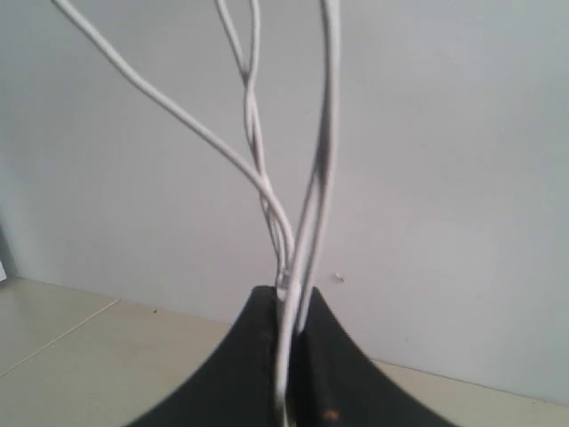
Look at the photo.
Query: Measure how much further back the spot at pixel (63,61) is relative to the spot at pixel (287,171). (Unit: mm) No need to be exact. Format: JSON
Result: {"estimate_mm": 154}
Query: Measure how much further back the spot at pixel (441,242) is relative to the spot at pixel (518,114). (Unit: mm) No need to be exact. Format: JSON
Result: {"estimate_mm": 86}
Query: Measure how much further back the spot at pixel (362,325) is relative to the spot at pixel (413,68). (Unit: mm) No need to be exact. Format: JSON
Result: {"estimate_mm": 157}
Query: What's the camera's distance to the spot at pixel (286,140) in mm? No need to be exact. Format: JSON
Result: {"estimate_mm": 559}
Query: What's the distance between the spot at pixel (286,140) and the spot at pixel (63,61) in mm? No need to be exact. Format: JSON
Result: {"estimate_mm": 432}
